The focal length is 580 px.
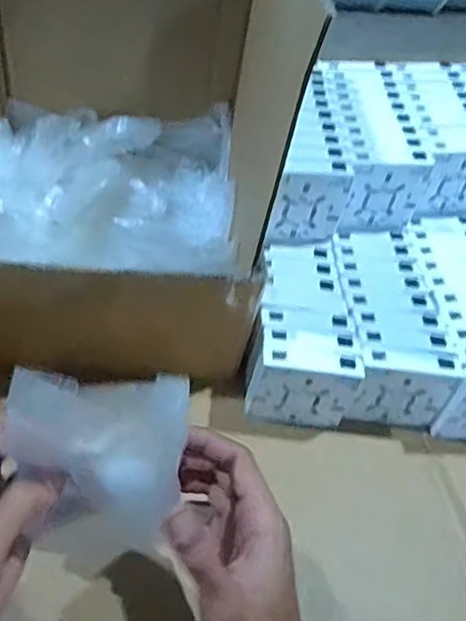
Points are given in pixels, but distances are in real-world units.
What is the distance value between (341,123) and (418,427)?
0.306m

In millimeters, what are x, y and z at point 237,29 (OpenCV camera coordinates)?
(6, -308, 596)

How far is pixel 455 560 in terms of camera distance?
528 millimetres

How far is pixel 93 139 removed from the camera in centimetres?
61.7

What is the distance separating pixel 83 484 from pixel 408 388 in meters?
0.326

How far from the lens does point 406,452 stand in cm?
57.9

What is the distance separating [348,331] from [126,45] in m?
0.419

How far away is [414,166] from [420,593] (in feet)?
1.195

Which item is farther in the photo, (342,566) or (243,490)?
(342,566)

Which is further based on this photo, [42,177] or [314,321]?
[42,177]

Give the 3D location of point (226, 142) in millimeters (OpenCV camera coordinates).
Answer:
(-8, -207, 687)

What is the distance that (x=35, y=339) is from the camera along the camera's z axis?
0.516 m

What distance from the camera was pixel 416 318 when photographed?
566mm

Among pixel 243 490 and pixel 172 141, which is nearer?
pixel 243 490

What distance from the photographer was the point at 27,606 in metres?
0.440

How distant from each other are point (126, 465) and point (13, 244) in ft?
0.915

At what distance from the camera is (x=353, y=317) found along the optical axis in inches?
21.80

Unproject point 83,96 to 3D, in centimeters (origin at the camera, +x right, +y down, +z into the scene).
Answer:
(-18.6, -26.6, 67.1)

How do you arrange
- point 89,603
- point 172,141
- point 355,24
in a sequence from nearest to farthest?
point 89,603
point 172,141
point 355,24

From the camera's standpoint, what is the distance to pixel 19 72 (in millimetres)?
608

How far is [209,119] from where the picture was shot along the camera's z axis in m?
0.675

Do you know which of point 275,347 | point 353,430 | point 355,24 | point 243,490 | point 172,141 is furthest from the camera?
point 355,24

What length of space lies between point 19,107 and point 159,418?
0.470 meters
